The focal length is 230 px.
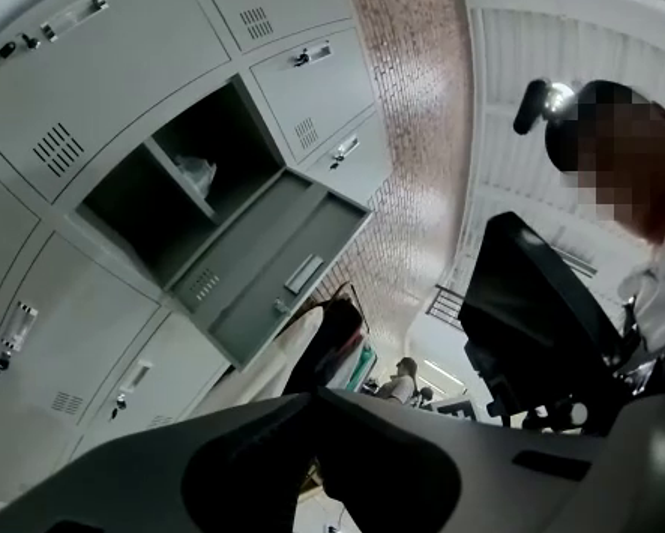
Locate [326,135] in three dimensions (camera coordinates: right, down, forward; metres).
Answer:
(-0.013, -0.387, 0.625)

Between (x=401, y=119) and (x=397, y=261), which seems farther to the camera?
(x=397, y=261)

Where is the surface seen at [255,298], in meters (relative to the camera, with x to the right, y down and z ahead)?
(-0.154, 0.063, 0.436)

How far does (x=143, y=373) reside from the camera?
1.387 feet

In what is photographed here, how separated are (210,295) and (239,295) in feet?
0.208

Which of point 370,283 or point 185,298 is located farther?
point 370,283

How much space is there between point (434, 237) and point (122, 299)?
12.588ft

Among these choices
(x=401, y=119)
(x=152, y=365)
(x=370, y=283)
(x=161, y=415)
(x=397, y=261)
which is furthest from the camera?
(x=397, y=261)

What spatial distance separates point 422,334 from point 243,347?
5.075 m

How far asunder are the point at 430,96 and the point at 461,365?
472.4cm

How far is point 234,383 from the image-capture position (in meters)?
0.966

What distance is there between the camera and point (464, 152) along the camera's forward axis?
3.272 m

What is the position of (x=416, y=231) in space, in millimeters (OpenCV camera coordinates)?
(1062, -442, 2800)

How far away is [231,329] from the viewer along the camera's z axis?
1.337ft

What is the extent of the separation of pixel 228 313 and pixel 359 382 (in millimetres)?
1760

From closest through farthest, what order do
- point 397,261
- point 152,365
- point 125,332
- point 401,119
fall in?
point 125,332 → point 152,365 → point 401,119 → point 397,261

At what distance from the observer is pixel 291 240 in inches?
19.44

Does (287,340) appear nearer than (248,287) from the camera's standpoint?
No

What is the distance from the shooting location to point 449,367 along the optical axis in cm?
442.7

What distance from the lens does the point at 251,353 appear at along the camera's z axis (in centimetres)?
37.8

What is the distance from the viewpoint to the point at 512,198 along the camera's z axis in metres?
3.739

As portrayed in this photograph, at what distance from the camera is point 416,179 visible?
220.1cm

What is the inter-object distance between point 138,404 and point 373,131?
116.3 centimetres
